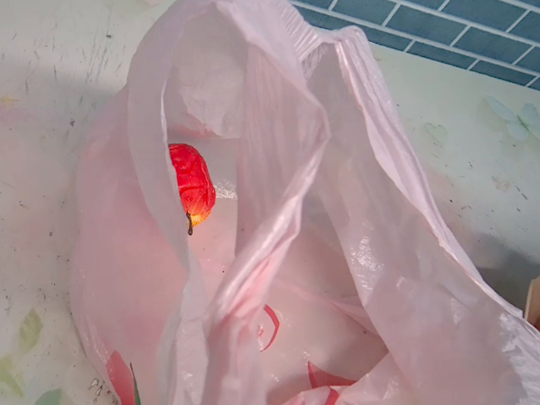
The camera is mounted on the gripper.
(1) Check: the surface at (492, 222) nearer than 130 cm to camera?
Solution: Yes.
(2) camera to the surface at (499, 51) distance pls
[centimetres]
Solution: The camera is 78.4 cm from the surface at (499, 51).
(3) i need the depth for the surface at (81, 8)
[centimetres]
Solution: Close to 46.7 cm.
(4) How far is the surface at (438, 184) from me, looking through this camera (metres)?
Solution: Depth: 0.566 m.
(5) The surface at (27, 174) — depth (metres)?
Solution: 0.328 m or so.
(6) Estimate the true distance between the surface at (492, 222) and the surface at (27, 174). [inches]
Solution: The distance is about 21.4 in.
